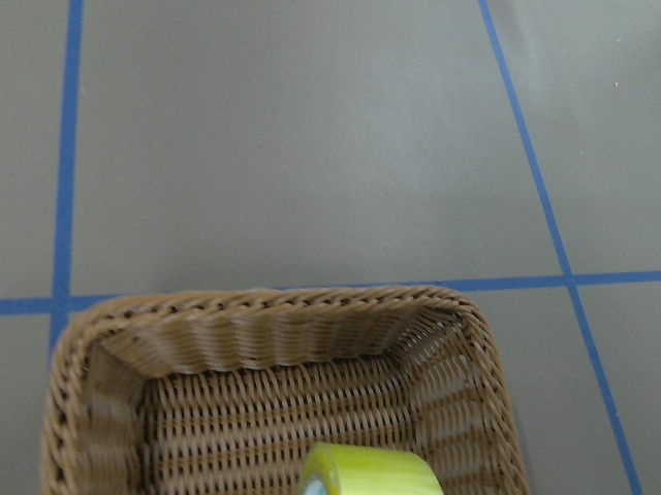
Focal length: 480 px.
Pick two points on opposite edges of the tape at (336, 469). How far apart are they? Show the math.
Physical size: about 6.7 cm
Edges: (303, 469), (430, 469)
Apparent size = 430 - 303 = 127 px
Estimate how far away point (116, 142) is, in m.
0.347
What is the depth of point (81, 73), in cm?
35.9
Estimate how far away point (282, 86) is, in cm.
41.1
